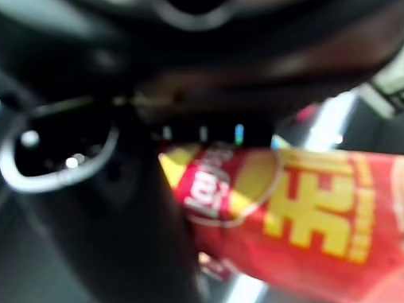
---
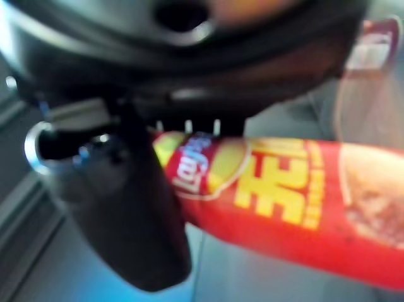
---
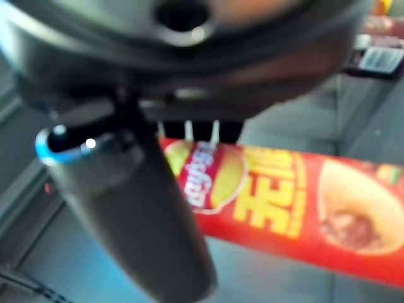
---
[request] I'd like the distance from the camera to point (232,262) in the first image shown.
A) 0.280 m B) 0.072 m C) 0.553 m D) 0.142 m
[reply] B
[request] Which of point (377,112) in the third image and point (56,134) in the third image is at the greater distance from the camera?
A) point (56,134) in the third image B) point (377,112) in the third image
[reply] B
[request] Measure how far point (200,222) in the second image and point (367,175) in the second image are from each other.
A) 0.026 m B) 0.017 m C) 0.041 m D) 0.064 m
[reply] D
